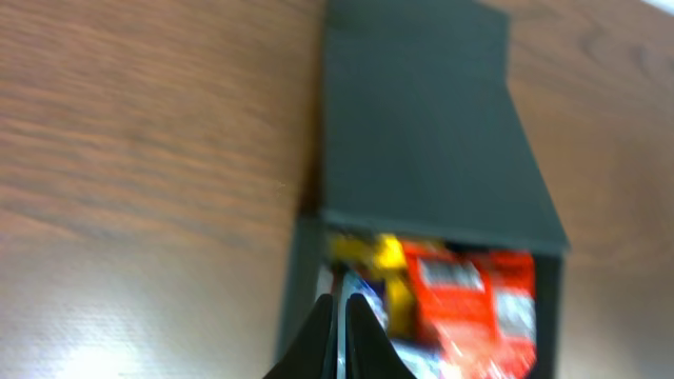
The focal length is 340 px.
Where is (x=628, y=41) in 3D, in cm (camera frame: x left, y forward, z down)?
(-36.9, 43.3, -19.0)

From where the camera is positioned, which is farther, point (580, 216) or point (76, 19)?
point (580, 216)

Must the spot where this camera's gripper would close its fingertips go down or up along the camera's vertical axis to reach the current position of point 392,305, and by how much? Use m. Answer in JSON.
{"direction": "down", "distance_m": 0.049}

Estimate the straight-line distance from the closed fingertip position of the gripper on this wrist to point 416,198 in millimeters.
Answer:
150

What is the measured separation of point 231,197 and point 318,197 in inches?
2.68

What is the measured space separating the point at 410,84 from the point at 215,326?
0.248 metres

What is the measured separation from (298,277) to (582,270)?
32.8cm

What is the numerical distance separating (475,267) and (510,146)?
11.5 centimetres

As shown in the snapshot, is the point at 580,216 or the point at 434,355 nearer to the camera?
the point at 434,355

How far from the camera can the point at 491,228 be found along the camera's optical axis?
245 millimetres

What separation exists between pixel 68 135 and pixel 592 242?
50.8 centimetres

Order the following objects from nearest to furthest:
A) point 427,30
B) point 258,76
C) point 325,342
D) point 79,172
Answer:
point 325,342
point 79,172
point 258,76
point 427,30

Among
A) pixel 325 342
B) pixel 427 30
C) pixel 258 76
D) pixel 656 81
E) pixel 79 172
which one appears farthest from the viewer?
pixel 656 81

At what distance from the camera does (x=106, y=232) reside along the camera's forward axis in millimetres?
227

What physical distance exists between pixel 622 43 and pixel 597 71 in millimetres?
66

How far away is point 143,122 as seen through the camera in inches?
9.36

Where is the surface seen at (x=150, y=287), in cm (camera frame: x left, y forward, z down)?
(13.1, 23.4, 6.7)

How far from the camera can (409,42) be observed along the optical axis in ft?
1.043

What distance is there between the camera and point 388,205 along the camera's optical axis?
22.1 cm

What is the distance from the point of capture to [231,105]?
10.20 inches

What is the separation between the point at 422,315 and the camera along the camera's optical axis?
23.7cm

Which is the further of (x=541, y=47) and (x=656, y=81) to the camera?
(x=656, y=81)

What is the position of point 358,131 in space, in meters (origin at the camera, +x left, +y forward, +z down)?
(-0.013, 0.245, -0.042)

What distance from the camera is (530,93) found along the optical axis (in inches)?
14.54

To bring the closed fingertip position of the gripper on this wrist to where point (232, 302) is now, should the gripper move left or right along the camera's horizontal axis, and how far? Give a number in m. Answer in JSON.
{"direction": "left", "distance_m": 0.079}

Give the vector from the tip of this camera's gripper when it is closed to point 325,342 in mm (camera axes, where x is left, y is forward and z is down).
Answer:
(2, -29, -4)

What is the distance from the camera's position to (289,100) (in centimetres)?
27.5
